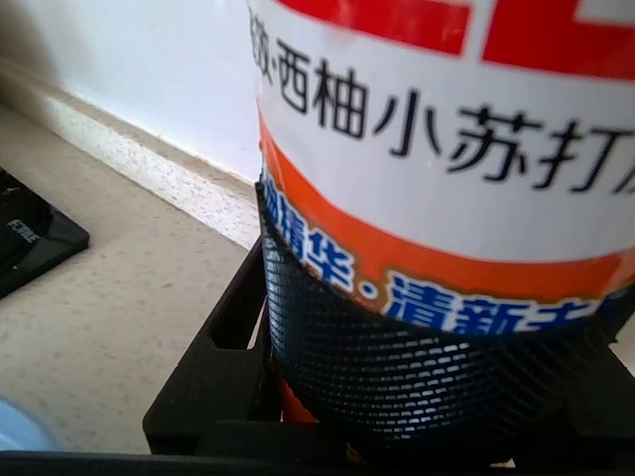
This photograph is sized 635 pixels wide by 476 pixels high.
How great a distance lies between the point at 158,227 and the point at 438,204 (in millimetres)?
277

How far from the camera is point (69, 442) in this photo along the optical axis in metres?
0.194

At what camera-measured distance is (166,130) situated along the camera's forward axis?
291mm

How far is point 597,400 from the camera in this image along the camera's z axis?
0.235 ft

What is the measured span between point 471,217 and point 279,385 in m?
0.057

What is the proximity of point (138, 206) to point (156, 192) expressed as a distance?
0.053 ft

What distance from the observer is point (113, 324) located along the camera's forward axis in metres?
0.238

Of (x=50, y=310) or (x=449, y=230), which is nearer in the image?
(x=449, y=230)

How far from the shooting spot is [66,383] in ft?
0.703

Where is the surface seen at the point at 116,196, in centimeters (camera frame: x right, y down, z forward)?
(-14.5, -3.1, 32.4)

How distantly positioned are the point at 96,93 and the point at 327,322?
0.330 m

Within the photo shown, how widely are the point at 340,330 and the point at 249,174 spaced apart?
0.694 ft

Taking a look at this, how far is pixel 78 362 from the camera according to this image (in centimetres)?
22.2

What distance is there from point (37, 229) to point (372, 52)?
12.34 inches

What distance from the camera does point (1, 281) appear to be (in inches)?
10.24

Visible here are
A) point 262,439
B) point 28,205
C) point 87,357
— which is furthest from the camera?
point 28,205

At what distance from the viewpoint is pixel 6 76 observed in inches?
15.45

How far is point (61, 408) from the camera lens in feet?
0.673

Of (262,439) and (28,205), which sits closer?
(262,439)

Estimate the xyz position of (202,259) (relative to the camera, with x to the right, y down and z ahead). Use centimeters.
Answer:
(-7.0, 1.3, 27.2)

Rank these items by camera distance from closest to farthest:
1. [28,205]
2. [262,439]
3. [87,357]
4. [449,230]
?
[449,230] → [262,439] → [87,357] → [28,205]

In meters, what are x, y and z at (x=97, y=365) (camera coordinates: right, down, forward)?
(-0.109, 0.064, 0.220)
